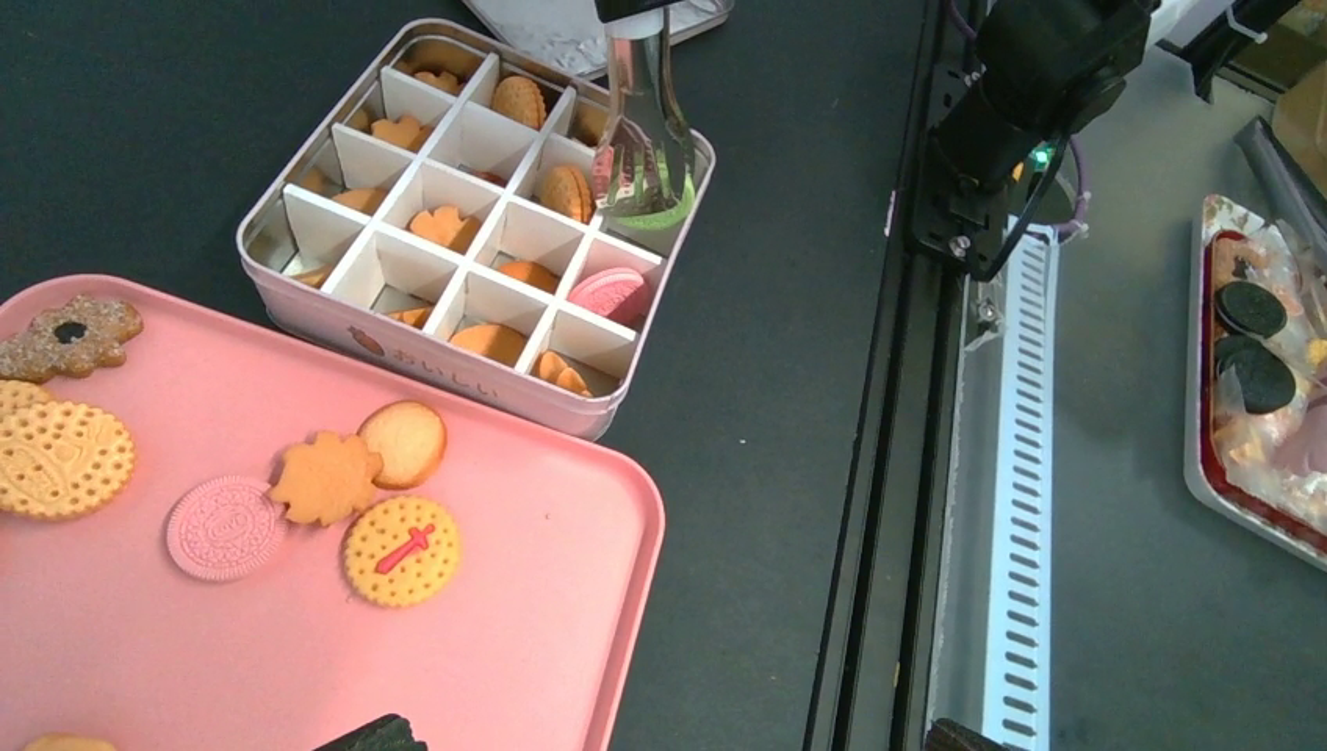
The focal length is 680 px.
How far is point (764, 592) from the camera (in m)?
0.338
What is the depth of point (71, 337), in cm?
29.2
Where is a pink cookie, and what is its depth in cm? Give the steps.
Location: (227, 524)
Opposite edges: (202, 484), (246, 574)
Size in the image = sqrt((246 - 202)^2 + (574 - 484)^2) = 100 px
Physical size ≈ 4.3 cm
Depth = focal length * physical size / size in the image = 680 * 4.3 / 100 = 29.2 cm
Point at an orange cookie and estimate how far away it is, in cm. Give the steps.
Location: (329, 470)
Opposite edges: (282, 466), (374, 492)
Size in the image = sqrt((374 - 282)^2 + (492 - 466)^2) = 96 px
Physical size ≈ 4.0 cm
Depth = focal length * physical size / size in the image = 680 * 4.0 / 96 = 28.3 cm
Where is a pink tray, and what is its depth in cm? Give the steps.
Location: (154, 661)
Opposite edges: (99, 513), (662, 513)
Size in the image = 662 - 99 = 563 px
Physical size ≈ 23.6 cm
Depth = focal length * physical size / size in the image = 680 * 23.6 / 563 = 28.5 cm
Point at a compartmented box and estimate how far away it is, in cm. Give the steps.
Location: (343, 233)
Opposite edges: (301, 150), (662, 292)
Size in the image = sqrt((662 - 301)^2 + (292 - 150)^2) = 388 px
Physical size ≈ 18.4 cm
Depth = focal length * physical size / size in the image = 680 * 18.4 / 388 = 32.2 cm
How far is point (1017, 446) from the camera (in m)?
0.413
